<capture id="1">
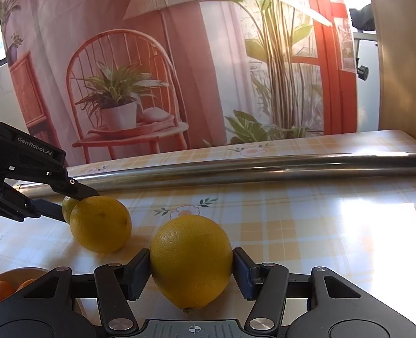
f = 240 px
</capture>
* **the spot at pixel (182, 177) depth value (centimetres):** 28
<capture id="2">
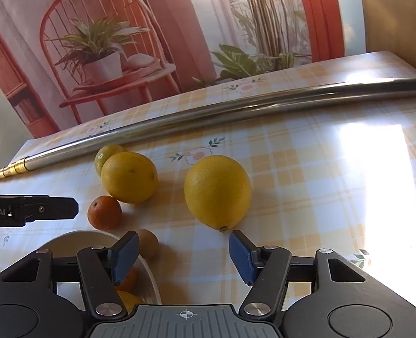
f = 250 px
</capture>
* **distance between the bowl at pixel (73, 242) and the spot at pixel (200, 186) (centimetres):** 14
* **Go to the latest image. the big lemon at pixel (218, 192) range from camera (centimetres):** 18
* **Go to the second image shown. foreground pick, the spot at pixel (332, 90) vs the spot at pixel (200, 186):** spot at pixel (200, 186)
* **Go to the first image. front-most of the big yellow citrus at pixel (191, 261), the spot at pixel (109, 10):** big yellow citrus at pixel (191, 261)
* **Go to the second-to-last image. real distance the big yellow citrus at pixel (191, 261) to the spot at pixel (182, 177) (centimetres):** 18
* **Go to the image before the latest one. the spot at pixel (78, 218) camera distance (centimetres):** 19
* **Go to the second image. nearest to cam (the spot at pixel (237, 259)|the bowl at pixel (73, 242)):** spot at pixel (237, 259)
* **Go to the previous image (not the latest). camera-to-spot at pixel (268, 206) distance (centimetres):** 23
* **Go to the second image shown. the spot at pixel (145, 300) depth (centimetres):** 17
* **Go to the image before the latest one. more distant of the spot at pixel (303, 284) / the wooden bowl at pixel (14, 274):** wooden bowl at pixel (14, 274)
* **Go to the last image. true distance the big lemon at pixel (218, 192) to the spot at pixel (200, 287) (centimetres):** 7
